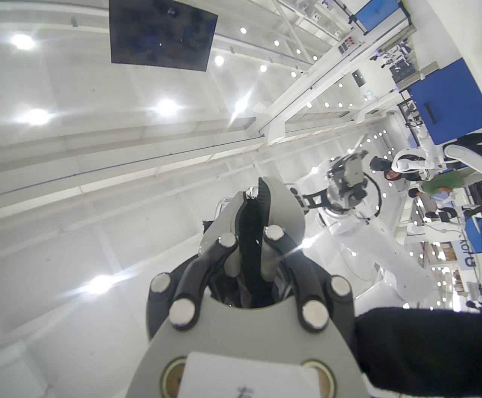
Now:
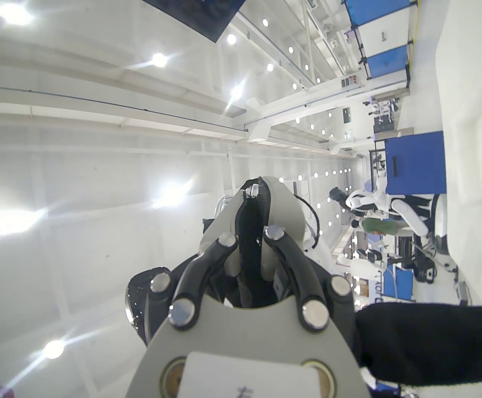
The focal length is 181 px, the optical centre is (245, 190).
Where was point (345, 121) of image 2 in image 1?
[359, 85]
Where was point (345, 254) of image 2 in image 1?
[414, 223]
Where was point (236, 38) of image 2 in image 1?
[223, 57]
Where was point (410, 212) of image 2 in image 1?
[469, 153]
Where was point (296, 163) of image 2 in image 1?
[324, 146]
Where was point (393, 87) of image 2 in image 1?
[395, 30]
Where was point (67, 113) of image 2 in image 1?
[110, 181]
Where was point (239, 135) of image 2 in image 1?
[258, 142]
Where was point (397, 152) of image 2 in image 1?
[425, 97]
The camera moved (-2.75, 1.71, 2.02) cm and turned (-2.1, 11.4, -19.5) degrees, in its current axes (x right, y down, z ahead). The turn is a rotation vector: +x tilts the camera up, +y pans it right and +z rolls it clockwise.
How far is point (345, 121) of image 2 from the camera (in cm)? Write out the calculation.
In image 1: (359, 85)
Lens distortion: small
Corrected for the turn = (359, 85) rotated by (2.1, -11.4, 19.5) degrees = (341, 123)
Disparity in x = 341 − 345 = -4 px, too small to triangulate
Depth ≈ 653.2 cm
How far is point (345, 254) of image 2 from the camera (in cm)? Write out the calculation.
In image 1: (414, 223)
Lens distortion: too large to triangulate
Depth ≈ 660.2 cm
